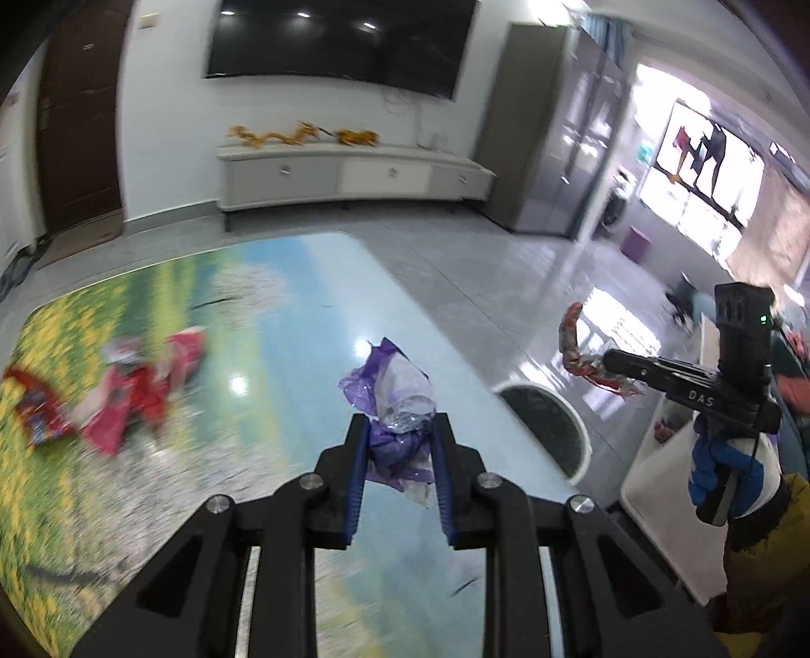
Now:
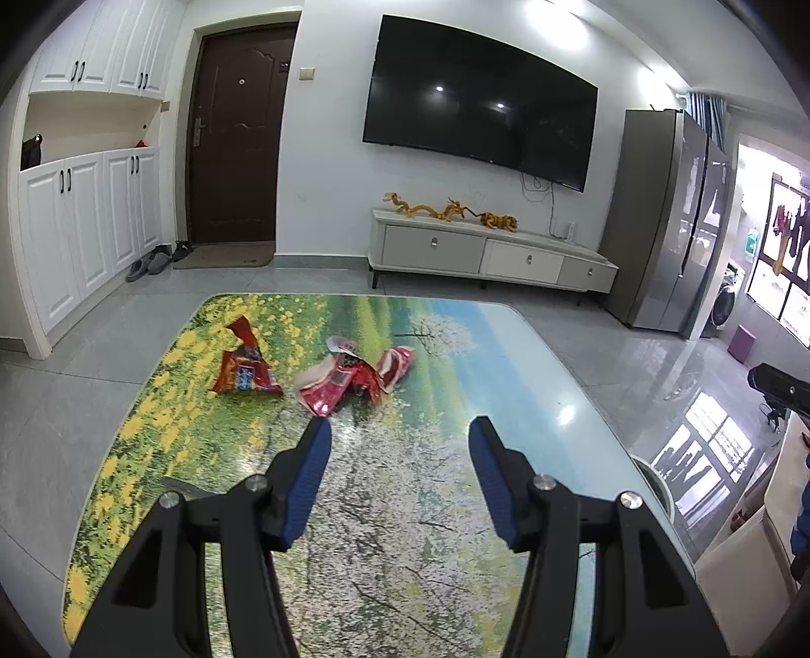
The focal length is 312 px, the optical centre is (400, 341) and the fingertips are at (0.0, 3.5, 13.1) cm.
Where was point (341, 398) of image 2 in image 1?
[126, 423]
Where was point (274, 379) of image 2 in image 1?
[66, 417]
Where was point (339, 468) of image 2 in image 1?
[137, 522]
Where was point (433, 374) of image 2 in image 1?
[230, 357]
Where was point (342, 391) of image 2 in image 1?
[125, 414]
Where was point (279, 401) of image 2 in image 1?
[76, 442]
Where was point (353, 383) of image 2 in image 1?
[134, 401]
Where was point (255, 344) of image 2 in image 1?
[43, 379]
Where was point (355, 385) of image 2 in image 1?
[136, 403]
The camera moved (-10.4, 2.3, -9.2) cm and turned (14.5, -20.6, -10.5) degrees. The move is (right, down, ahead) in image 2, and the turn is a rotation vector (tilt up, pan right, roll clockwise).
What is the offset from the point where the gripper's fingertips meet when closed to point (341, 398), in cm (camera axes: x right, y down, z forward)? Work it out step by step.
Same point in image 1: (126, 423)
Lens distortion: too large to triangulate
Estimated depth ≈ 32.7 cm
Right of the camera ≈ -6.3 cm
Down from the camera ≈ 6.1 cm
From the fingertips = (right, down, depth) - fingertips = (-6.3, 6.1, 32.7) - (0.0, 3.5, 13.1) = (-6.3, 2.6, 19.6) cm
Between the fingers? no
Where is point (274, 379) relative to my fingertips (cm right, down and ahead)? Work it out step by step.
Same point in image 1: (66, 417)
Lens distortion: too large to triangulate
Estimated depth ≈ 31.7 cm
Right of the camera ≈ -13.6 cm
Down from the camera ≈ 4.2 cm
From the fingertips = (right, down, depth) - fingertips = (-13.6, 4.2, 31.7) - (0.0, 3.5, 13.1) = (-13.6, 0.7, 18.6) cm
Between the fingers? no
